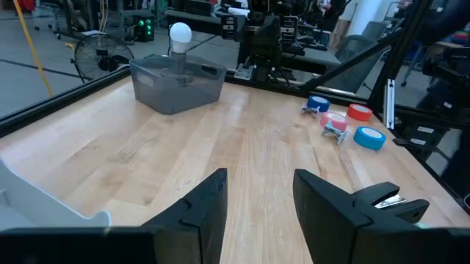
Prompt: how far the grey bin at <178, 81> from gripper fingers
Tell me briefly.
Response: Straight-line range from the fingertips to the grey bin at <178, 81>: 406 mm.

